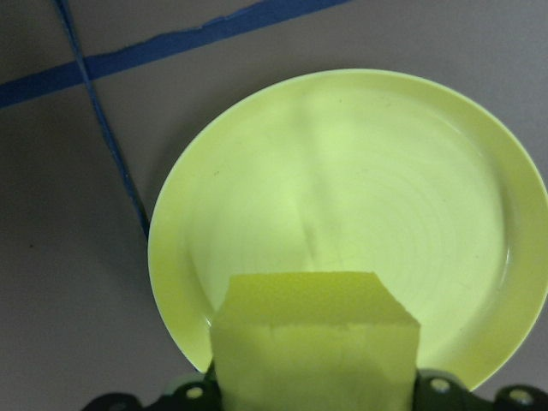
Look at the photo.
### Check whether the camera can see a yellow block. (yes/no)
yes

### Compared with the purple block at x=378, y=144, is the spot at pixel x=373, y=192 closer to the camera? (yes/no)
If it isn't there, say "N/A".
N/A

### Need depth of the round yellow plate at x=360, y=198 from the camera. Measure in cm. Roughly is fine. If it isn't there, say "N/A".
20

### Determine whether the spot at pixel x=205, y=51 is located at a distance greater than 10 cm from the camera. (yes/no)
yes

